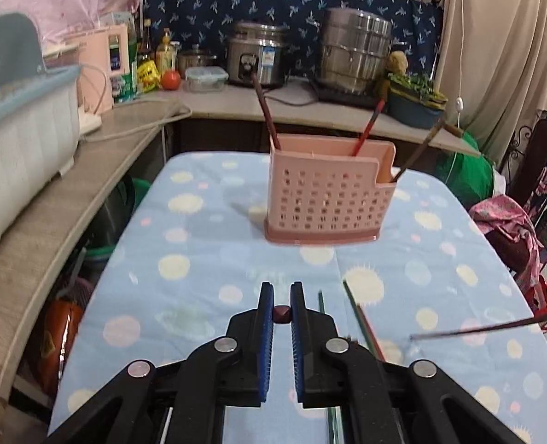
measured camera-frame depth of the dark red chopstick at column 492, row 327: 30.3 cm.
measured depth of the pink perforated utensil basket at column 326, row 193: 37.0 cm.
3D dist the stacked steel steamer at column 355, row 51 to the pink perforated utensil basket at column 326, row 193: 74.2 cm.
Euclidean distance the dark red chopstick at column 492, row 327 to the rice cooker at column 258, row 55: 104.4 cm.
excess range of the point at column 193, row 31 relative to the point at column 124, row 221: 37.3 cm.
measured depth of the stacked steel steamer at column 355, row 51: 82.2 cm.
